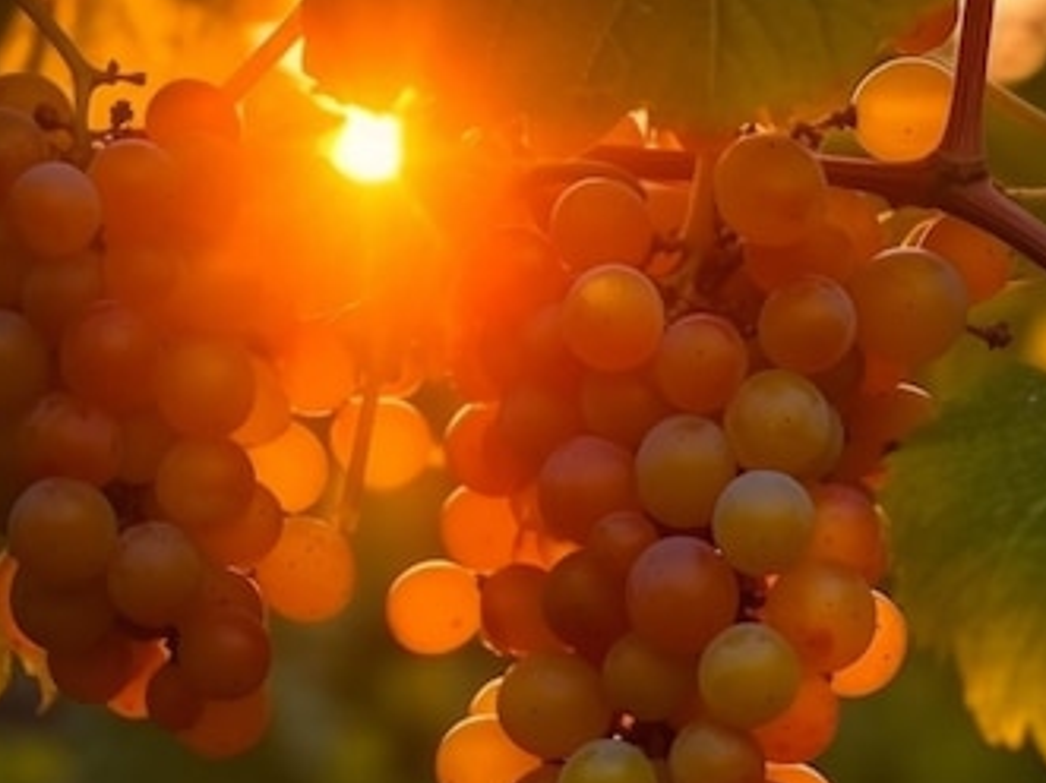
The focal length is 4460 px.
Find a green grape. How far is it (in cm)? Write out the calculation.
Location: (782, 424)
Edge pixels: (731, 396), (839, 456)
Size in pixels = √((839 − 731)² + (456 − 396)²) = 124 px
Real size ≈ 1.8 cm
Distance from the camera = focal length × real size ÷ size in pixels = 4460 × 1.8 ÷ 124 = 64.7 cm
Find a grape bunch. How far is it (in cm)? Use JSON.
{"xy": [671, 588], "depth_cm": 65.4}
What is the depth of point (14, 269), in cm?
70.3
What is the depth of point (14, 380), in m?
0.692
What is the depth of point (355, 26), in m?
0.672
